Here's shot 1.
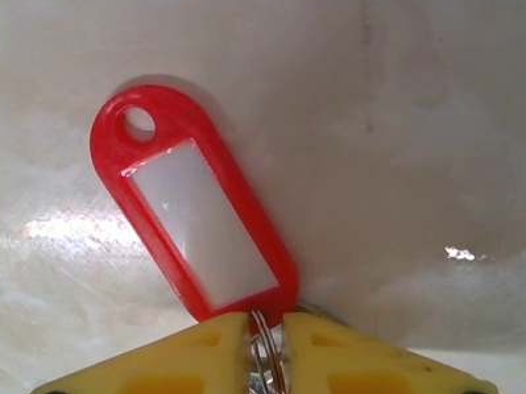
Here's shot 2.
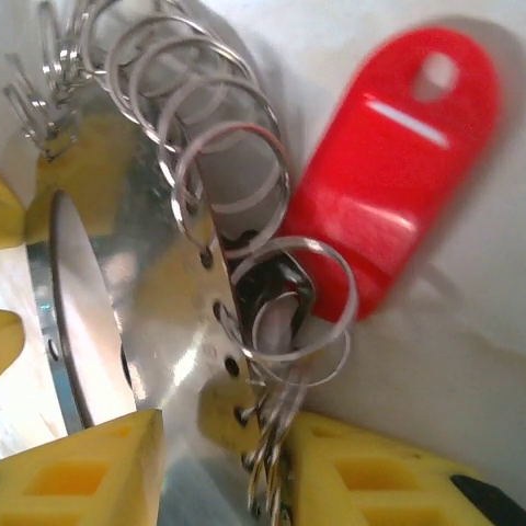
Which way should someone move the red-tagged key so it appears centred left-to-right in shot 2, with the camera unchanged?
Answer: left
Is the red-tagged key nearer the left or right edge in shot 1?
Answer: left
